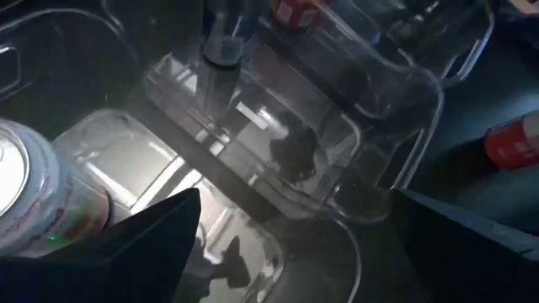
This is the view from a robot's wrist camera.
**Lateral shift needed to align the end effector with the pinkish-white can located at (25, 202)?**
Around 11.7 centimetres left.

**How far in front of the tool tip does the pinkish-white can located at (25, 202) sit along the approach axis, ignoring sideways offset?**
Still 0.6 centimetres.

